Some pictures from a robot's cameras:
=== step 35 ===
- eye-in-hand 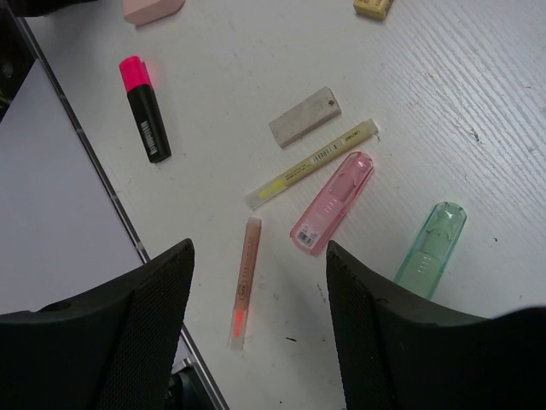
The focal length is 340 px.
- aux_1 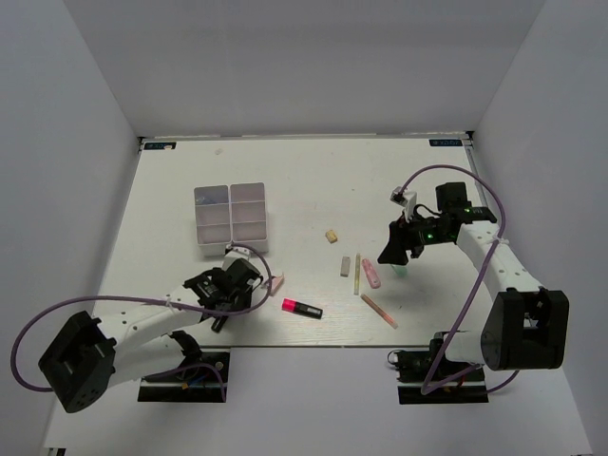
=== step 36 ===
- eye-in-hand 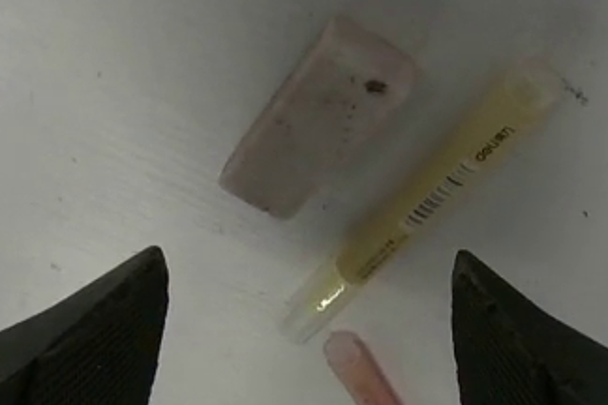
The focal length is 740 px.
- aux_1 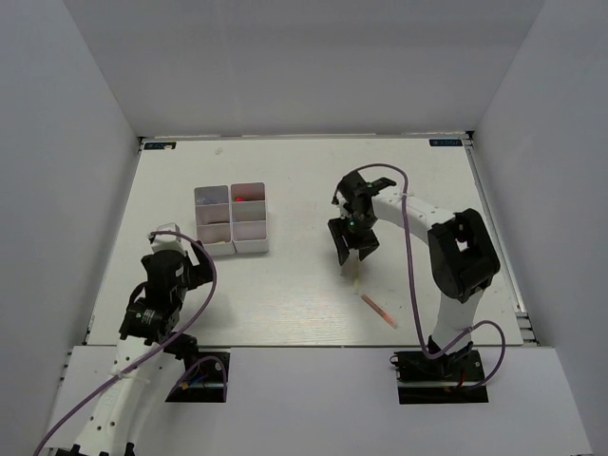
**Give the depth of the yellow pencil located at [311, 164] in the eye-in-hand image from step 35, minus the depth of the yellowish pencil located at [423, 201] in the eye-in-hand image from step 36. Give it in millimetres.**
81 mm

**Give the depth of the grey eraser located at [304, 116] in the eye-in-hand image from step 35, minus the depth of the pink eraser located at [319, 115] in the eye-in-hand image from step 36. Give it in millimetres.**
96 mm

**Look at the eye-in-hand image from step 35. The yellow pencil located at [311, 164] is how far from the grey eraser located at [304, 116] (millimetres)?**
approximately 36 mm

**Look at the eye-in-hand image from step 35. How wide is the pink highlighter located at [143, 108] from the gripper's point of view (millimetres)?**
approximately 27 mm

